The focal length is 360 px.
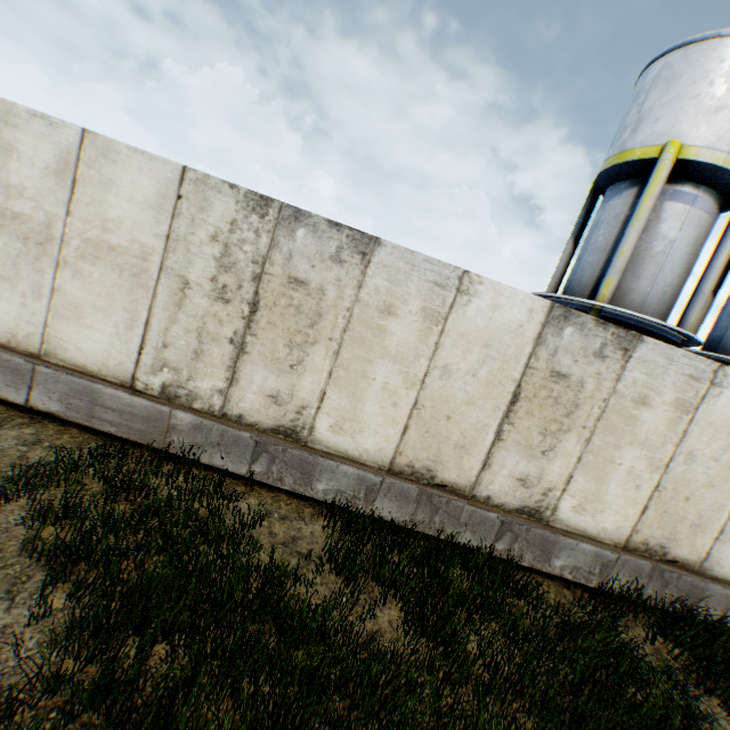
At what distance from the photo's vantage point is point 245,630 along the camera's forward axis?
10.1 ft

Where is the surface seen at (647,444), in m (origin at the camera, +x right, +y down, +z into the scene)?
(3.95, 1.11, 5.10)

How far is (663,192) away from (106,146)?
44.0 feet

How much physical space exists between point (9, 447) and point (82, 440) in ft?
2.35

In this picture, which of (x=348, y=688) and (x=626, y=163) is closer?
(x=348, y=688)

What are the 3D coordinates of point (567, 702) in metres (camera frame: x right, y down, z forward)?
(2.00, 3.33, 3.61)

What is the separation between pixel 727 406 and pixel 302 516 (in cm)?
601

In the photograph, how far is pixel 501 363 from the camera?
4.88 metres

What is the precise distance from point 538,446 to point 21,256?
724 cm

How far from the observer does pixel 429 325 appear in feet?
15.7

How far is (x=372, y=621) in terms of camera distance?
12.3ft

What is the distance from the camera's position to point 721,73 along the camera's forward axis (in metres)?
9.60

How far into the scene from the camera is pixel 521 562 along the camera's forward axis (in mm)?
5391

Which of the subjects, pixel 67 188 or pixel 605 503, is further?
pixel 605 503

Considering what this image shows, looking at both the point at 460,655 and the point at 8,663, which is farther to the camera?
the point at 460,655

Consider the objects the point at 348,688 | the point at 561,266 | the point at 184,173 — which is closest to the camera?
the point at 348,688

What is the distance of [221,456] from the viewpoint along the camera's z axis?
16.5ft

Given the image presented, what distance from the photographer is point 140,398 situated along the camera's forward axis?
16.1 ft

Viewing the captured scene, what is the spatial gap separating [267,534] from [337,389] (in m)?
1.96

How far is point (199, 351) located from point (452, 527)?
431 cm

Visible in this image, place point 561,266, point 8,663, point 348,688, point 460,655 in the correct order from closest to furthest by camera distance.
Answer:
point 8,663 → point 348,688 → point 460,655 → point 561,266

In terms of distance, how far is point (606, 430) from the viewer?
5.06 meters

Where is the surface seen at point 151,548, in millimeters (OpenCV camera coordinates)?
(-2095, 1794, 3576)
